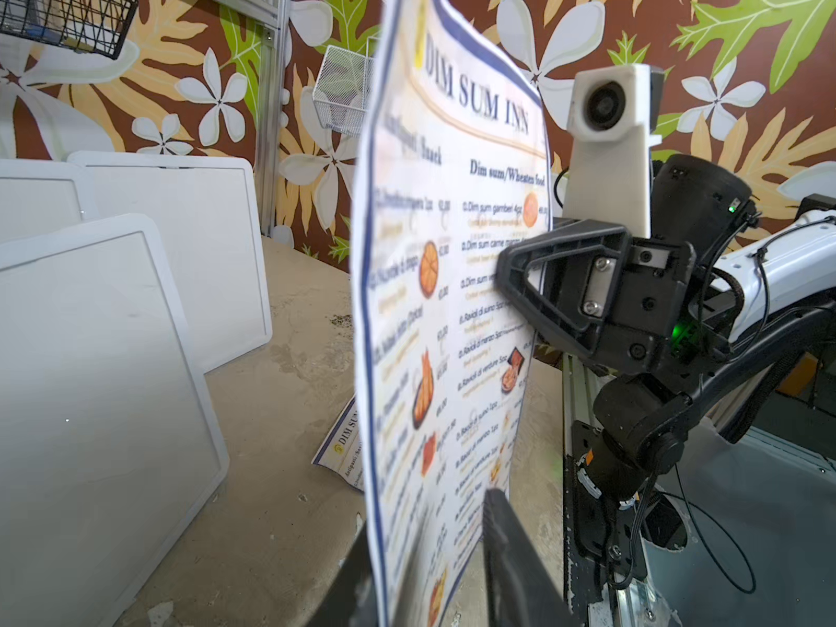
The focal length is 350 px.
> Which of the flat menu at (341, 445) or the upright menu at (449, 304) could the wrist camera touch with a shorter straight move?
The upright menu
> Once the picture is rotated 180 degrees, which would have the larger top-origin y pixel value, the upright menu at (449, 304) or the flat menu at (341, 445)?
The upright menu
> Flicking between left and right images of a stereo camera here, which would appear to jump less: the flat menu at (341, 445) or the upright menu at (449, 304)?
The flat menu
